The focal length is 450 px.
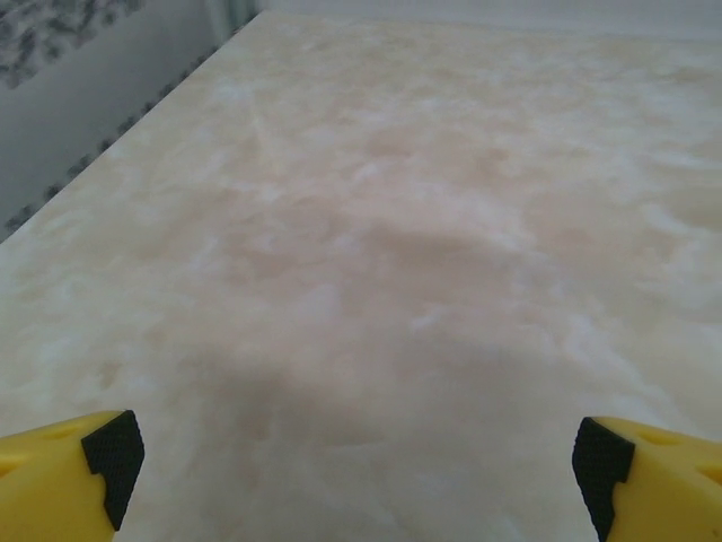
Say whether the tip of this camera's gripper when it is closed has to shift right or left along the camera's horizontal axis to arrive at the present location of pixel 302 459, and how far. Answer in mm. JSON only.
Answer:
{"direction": "left", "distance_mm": 19}

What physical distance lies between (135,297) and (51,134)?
6.92 inches

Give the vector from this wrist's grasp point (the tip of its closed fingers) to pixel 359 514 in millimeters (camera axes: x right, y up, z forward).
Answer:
(1, -45, 52)

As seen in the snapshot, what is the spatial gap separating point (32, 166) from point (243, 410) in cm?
24.6

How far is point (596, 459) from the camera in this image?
8.6cm

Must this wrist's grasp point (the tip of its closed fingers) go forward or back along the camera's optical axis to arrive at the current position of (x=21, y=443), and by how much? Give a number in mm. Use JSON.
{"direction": "back", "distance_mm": 19}

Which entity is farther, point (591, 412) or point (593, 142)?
point (593, 142)

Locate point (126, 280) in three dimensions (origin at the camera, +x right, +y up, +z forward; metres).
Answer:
(-0.111, -0.003, 0.217)

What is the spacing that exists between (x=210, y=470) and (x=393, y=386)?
73 millimetres

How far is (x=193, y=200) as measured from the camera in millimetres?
254

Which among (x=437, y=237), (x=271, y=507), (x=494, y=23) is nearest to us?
(x=271, y=507)

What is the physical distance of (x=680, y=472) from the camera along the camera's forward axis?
0.216 ft

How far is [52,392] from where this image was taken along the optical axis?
18.0 cm

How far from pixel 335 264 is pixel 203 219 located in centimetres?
8.2

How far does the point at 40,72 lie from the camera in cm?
28.8

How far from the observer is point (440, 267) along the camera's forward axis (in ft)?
0.695

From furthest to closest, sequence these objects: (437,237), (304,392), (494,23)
(494,23), (437,237), (304,392)

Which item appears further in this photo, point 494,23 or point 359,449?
point 494,23

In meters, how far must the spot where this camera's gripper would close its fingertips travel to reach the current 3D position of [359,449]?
0.072

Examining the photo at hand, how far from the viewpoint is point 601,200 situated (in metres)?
0.236

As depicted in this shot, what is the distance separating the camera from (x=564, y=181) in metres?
0.247

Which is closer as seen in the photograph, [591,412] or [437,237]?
[591,412]

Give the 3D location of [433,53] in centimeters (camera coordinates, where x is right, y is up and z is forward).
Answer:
(6.5, 17.8, 35.5)

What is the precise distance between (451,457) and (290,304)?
9.4 centimetres

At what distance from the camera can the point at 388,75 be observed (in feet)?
1.099

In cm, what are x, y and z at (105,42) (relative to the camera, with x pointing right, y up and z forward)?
(-18.6, 17.4, 32.9)

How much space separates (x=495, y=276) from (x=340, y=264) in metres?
0.074
